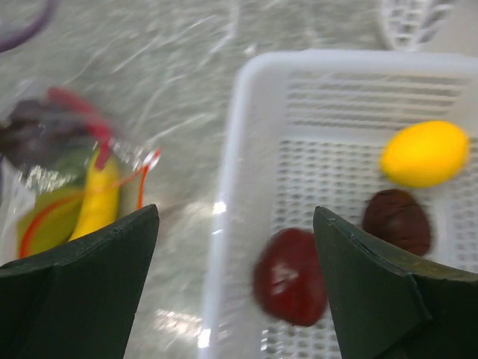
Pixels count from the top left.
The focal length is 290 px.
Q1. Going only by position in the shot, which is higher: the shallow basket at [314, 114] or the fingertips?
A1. the shallow basket at [314, 114]

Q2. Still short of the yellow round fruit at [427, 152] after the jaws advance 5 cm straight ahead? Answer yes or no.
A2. yes

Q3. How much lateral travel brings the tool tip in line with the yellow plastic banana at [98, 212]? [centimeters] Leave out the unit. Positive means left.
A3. 15.7

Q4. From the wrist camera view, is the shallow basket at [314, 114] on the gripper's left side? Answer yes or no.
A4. no

